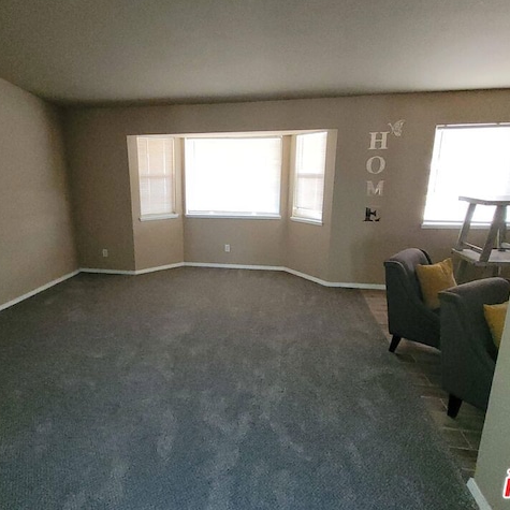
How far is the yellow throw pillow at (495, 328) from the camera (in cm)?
180.7
